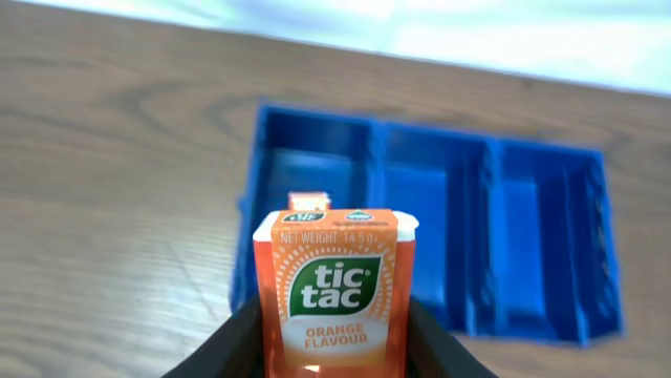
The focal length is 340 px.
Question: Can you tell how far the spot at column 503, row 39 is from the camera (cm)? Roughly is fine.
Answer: Roughly 36 cm from the viewpoint.

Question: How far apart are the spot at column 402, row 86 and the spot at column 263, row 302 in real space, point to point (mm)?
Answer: Roughly 343 mm in a straight line.

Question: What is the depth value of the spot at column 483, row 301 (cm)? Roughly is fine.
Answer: Close to 27 cm.

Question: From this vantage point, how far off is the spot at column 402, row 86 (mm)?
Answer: Roughly 377 mm.

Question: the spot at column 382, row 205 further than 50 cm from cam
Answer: Nope

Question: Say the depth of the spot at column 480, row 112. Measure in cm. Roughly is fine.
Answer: Close to 38 cm.

